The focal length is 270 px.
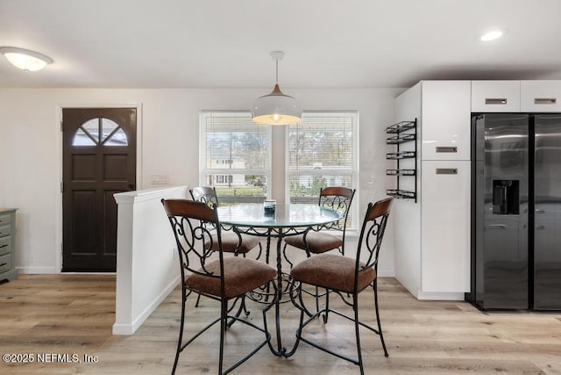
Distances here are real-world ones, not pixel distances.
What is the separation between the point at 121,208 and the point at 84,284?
1593 mm

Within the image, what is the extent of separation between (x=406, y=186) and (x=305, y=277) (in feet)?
5.93

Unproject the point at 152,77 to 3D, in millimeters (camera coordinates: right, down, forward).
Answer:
(-1377, -1175, 2947)

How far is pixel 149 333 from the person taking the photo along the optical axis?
2.08 m

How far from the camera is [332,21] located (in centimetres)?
187

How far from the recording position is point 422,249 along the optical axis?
267cm

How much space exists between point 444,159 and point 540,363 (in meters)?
1.64

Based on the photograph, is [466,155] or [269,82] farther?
[269,82]

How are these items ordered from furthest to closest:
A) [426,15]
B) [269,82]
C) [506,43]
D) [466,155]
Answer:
1. [269,82]
2. [466,155]
3. [506,43]
4. [426,15]

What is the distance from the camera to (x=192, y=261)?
329 centimetres

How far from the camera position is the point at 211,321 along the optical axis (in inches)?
88.7

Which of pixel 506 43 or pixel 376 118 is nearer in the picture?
pixel 506 43

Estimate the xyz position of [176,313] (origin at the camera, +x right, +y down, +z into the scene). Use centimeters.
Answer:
(-91, 109, 240)

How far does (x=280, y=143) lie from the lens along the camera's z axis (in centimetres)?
332

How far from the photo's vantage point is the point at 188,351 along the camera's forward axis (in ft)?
6.12

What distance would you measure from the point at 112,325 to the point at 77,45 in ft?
7.46

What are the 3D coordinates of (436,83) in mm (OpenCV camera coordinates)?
(1481, -985, 2617)

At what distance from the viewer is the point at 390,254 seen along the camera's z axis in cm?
329

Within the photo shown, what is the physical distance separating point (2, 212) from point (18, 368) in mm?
2103

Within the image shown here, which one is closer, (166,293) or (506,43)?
(506,43)

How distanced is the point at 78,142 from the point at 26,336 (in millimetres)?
2167

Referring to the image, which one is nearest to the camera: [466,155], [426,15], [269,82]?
[426,15]

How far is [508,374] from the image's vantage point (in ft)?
5.50
